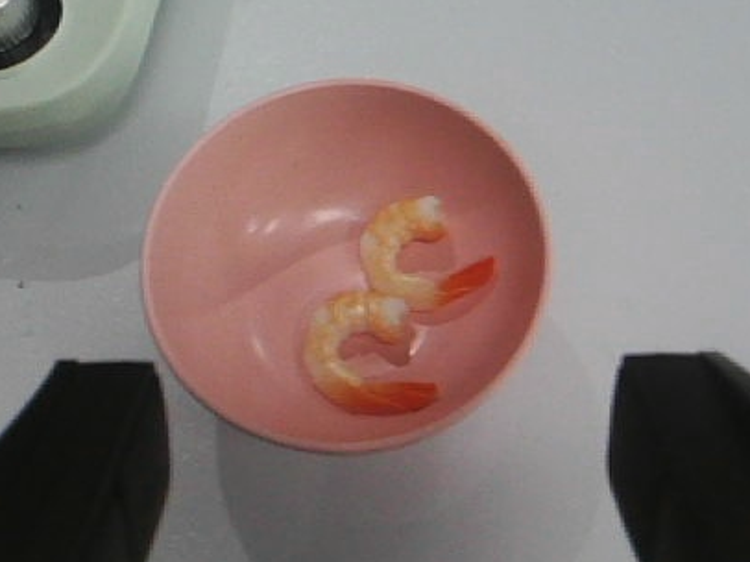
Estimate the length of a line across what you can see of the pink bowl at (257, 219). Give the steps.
Physical size ≈ 13.2 cm
Edges: (143, 266), (545, 266)
Apparent size = 545 - 143 = 402 px
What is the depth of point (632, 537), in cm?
10.5
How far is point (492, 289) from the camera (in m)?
0.33
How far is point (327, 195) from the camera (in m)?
0.35
